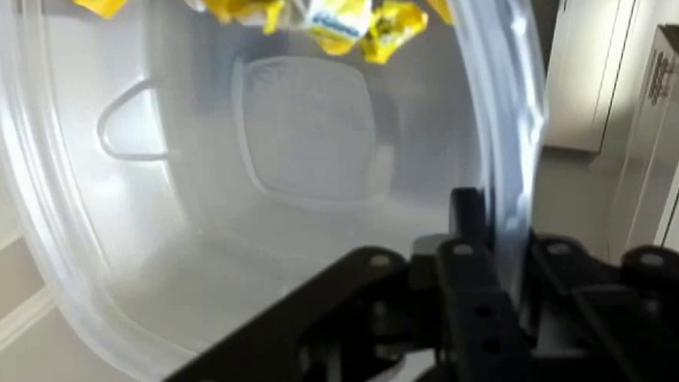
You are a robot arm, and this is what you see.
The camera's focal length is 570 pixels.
The distance from the camera to the point at (596, 117) is three hundred thirty-six centimetres.
The distance from the camera to the point at (263, 328) is eleven centimetres.
The distance from the camera to the point at (585, 85) is three hundred thirty-two centimetres.
The distance from the camera to the point at (333, 351) is eleven centimetres.
The distance from the camera to the point at (565, 81) is three hundred thirty-seven centimetres.
The distance from the camera to the point at (425, 260) is thirteen centimetres.
The image puts the point at (605, 68) at a depth of three hundred twenty-four centimetres.
